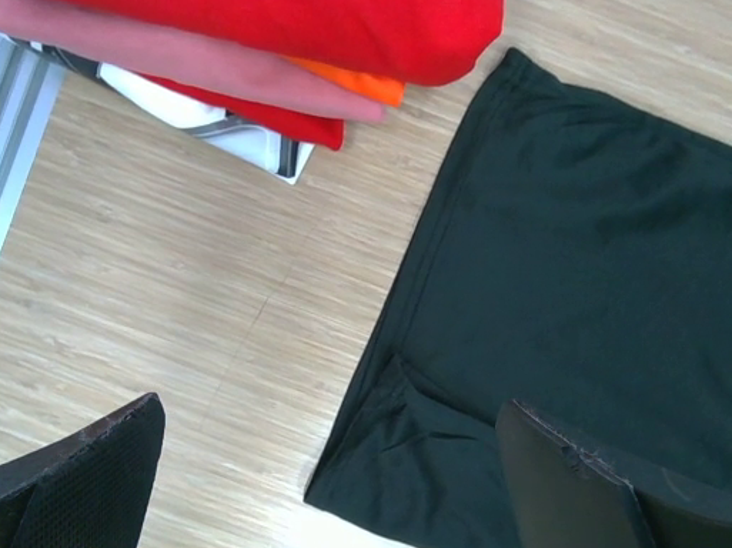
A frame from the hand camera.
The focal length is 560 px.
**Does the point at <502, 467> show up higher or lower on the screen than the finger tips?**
Lower.

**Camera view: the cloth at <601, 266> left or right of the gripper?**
Right.

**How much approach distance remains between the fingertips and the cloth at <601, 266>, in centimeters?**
20.3cm.

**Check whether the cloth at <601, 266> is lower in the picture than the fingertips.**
No.

